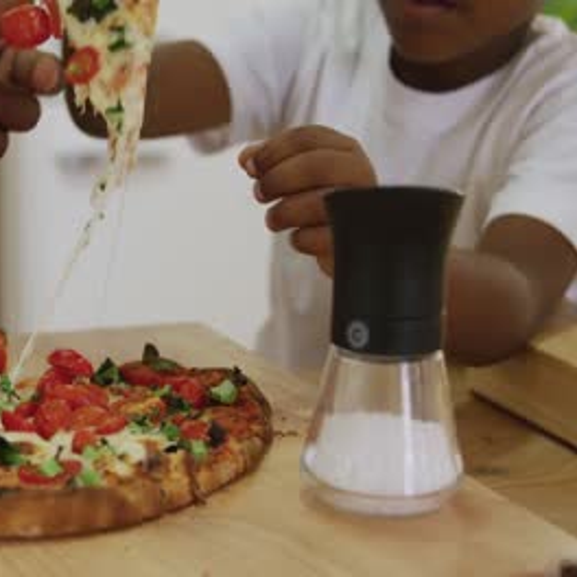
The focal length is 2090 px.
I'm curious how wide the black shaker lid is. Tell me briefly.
That'd be about 4.7 centimeters.
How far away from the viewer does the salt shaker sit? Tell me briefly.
Roughly 90.8 centimeters from the viewpoint.
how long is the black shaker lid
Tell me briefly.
Around 7.3 centimeters, longest side.
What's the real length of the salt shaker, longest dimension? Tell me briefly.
Best guess, 14.3 centimeters.
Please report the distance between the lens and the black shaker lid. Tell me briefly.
About 89.4 centimeters from the camera.
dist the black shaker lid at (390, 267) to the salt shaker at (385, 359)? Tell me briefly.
They're about 4.2 centimeters apart.
